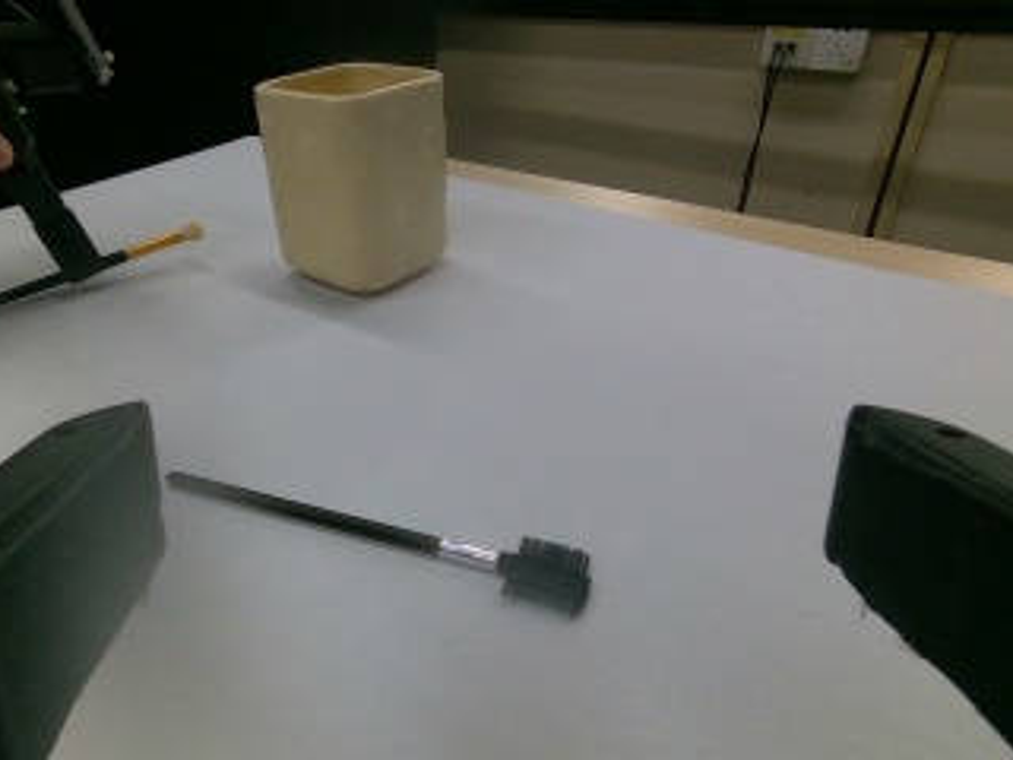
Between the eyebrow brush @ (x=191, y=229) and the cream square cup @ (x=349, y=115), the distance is 172mm.
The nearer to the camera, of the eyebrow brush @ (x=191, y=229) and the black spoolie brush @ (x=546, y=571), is the black spoolie brush.
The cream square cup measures 97mm across.
